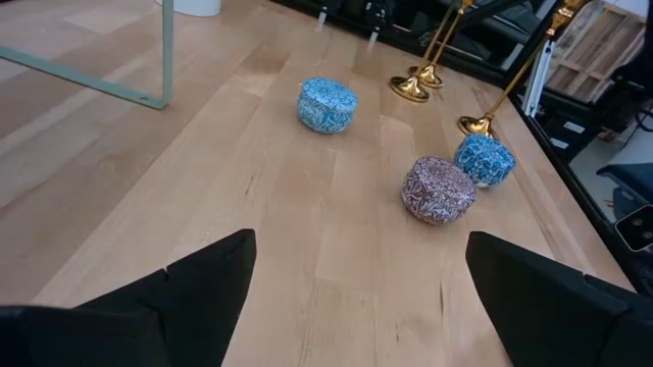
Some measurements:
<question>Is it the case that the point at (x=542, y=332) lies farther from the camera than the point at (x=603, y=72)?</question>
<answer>Nope</answer>
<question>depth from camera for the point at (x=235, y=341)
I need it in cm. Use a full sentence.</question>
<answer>In this image, the depth of the point at (x=235, y=341) is roughly 18.4 centimetres.</answer>
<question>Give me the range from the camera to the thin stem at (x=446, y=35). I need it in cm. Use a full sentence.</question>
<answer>The thin stem at (x=446, y=35) lies at roughly 54.4 centimetres from the camera.</answer>
